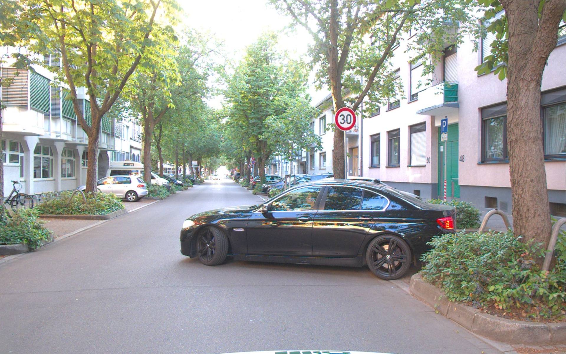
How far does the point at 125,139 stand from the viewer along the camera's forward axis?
171 ft

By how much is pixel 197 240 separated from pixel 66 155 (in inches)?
1137

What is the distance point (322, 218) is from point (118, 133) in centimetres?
3932

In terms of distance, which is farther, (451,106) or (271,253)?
(451,106)

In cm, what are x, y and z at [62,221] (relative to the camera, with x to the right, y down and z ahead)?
(-744, 151, 1577)

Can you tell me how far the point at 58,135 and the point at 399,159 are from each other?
65.0 feet

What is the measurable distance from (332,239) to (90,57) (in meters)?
12.2

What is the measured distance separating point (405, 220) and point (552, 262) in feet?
8.39

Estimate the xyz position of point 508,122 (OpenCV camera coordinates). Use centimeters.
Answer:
(732, -162, 1579)

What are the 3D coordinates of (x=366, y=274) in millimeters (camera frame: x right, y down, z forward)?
(1259, 1524, 7592)

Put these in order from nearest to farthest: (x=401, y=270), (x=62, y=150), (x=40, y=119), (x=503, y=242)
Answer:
(x=503, y=242)
(x=401, y=270)
(x=40, y=119)
(x=62, y=150)

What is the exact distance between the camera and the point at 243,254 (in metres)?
7.93

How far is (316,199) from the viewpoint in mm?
8046

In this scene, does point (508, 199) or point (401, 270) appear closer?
point (401, 270)

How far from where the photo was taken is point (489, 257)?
16.6ft

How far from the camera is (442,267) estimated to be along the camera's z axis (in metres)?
6.13

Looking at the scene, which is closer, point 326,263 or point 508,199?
point 326,263

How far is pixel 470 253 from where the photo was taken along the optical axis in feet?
19.1

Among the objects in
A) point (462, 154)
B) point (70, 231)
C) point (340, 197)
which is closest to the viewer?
point (340, 197)

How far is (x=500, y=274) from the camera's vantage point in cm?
509

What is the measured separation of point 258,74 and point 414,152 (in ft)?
52.4

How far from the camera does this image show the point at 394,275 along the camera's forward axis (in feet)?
23.6

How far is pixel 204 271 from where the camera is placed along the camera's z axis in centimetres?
750
